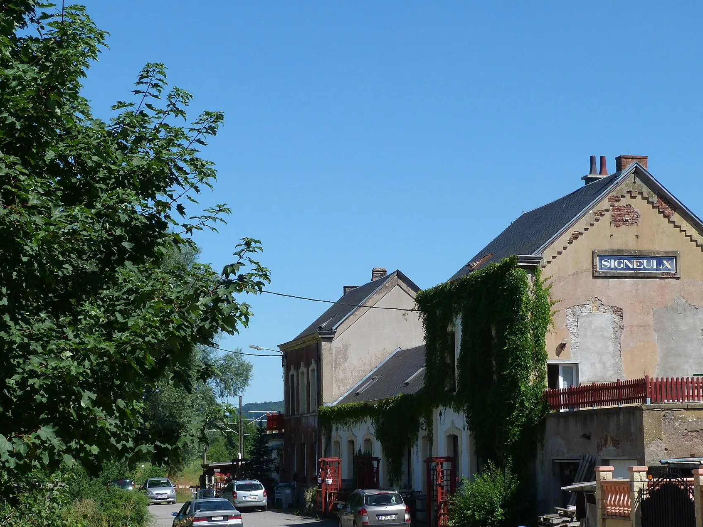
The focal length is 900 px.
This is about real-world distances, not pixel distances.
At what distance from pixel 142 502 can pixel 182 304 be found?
18601mm

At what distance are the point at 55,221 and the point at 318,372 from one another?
39375 millimetres

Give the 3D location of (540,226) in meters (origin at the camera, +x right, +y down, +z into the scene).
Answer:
(6.17, -1.21, 29.36)

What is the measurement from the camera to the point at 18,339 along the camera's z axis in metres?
6.97

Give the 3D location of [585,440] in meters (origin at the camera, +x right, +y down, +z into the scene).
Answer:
(6.02, 4.56, 23.03)

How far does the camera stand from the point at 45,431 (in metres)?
6.84

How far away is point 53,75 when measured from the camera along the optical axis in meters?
7.96

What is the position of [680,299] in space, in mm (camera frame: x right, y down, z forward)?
(10074, 1112, 27378)

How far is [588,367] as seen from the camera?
26.6m

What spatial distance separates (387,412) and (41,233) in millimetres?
30060

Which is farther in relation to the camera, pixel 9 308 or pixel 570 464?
pixel 570 464

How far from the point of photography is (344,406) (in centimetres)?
4158

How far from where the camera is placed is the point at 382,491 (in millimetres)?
27839

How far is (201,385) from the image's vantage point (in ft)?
155

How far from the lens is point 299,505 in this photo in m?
46.9

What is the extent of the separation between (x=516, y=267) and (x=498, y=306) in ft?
4.58

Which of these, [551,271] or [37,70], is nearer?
[37,70]

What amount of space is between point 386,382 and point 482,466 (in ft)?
44.6

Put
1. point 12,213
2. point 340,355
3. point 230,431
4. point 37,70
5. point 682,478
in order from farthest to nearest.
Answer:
point 340,355 → point 682,478 → point 230,431 → point 37,70 → point 12,213

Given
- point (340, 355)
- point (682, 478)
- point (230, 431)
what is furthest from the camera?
point (340, 355)

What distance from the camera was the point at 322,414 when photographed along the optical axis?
4460cm

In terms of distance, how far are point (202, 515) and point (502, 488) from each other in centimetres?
919
